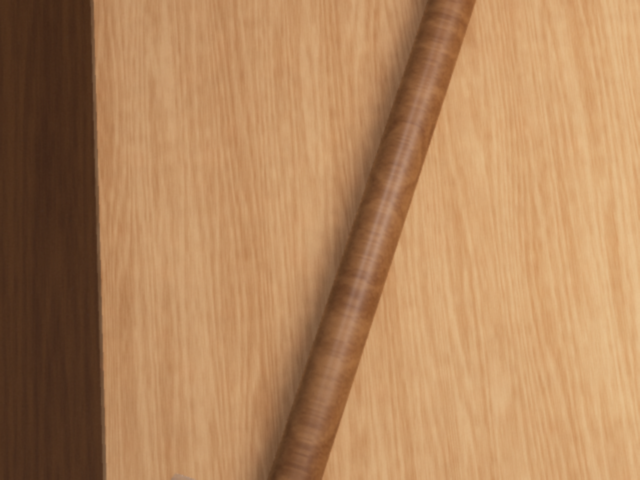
Say the depth of the surface at [313, 410].
[A] 75.6 centimeters
[B] 17.3 centimeters
[C] 36.1 centimeters
[D] 158.2 centimeters
A
distance camera the surface at [389, 4]
[A] 143.2 centimeters
[B] 237.6 centimeters
[C] 86.3 centimeters
C
what is distance of the surface at [624, 35] to the camera
[A] 161.9 centimeters
[B] 85.6 centimeters
[C] 306.2 centimeters
[D] 45.2 centimeters
B
Using depth, how far is the surface at [414, 161] from the surface at [118, 191]?
[A] 9.4 centimeters
[B] 15.6 centimeters
B
Tell me if the surface at [118, 191] is nearer to the camera than 47 centimeters.
[A] No
[B] Yes
A
In the actual world, the surface at [251, 216] is how far from the surface at [389, 4]?
[A] 25.7 centimeters
[B] 14.5 centimeters
B
Depth of the surface at [251, 216] from the viewer?
[A] 38.6 centimeters
[B] 119.4 centimeters
[C] 56.2 centimeters
[D] 81.9 centimeters
D
Next, the distance between the surface at [313, 410] and the surface at [624, 35].
[A] 40.0 centimeters
[B] 27.5 centimeters
B
